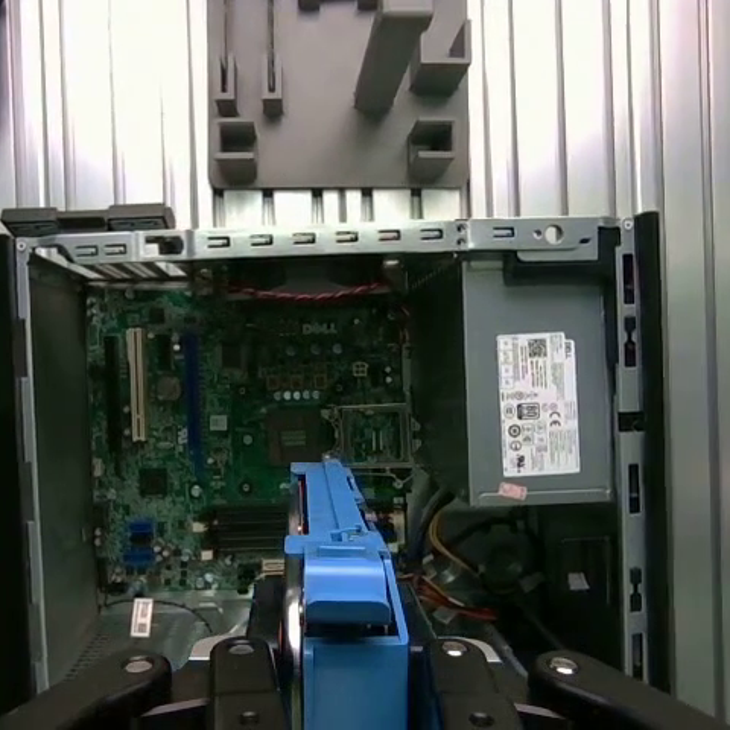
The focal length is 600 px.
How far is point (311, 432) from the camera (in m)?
0.464
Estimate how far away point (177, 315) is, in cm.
46.3
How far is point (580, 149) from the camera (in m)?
0.485
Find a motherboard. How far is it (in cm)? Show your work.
Pixel: (215, 391)
Edges: (93, 442), (412, 430)
Size in pixels = sqrt((412 - 93)^2 + (442 - 430)^2) = 319 px
True size ≈ 24.4 cm
Distance = focal length * true size / size in pixels = 600 * 24.4 / 319 = 45.9 cm
